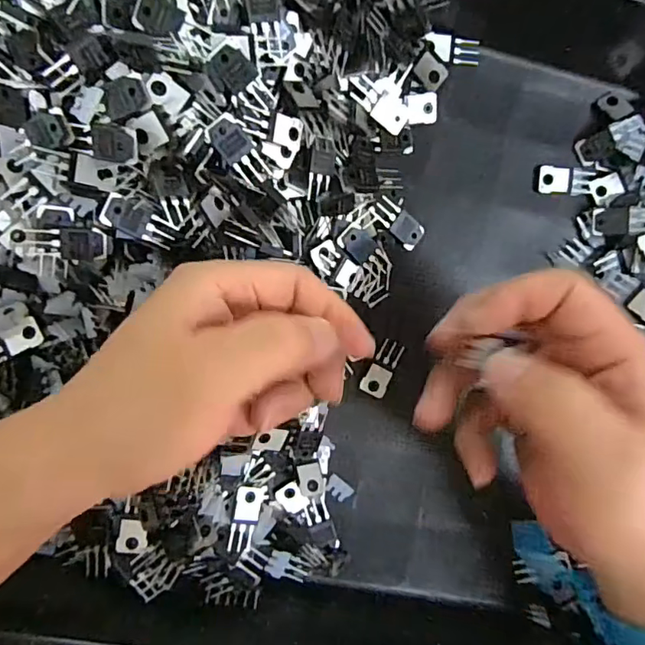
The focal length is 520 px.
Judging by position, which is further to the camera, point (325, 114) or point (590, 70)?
point (590, 70)

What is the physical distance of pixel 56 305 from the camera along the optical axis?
26.8 centimetres

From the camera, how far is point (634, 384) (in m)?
0.184

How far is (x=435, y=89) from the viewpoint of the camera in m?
0.291

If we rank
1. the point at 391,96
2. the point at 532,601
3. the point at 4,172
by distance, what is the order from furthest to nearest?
the point at 532,601, the point at 391,96, the point at 4,172

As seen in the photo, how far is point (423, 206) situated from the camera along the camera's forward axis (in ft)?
1.002

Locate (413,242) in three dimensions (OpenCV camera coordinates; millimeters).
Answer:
(54, -47, 303)

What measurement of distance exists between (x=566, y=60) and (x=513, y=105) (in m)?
0.045

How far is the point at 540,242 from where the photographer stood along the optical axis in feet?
1.025

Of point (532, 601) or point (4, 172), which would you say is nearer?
point (4, 172)

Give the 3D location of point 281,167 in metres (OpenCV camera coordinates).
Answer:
(-0.020, -0.080, 0.274)

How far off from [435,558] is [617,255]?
21.6 cm

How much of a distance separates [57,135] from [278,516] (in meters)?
0.226

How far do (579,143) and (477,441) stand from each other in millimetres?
199

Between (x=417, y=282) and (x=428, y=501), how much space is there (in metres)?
0.138

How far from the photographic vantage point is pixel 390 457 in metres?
0.324

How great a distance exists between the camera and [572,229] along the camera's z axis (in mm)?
312

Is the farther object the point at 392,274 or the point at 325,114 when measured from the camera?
the point at 392,274

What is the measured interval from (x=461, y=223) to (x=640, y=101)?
0.128 meters

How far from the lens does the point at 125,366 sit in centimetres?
18.1

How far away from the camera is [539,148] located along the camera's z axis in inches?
12.09

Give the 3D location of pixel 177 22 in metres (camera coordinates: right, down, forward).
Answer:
(-0.062, -0.130, 0.230)

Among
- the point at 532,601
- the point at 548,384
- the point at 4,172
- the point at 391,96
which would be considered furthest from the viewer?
the point at 532,601
